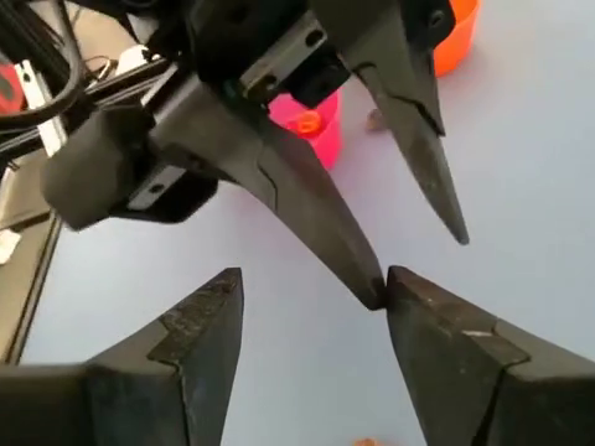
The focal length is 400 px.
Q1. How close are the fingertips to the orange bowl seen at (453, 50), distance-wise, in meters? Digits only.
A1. 0.311

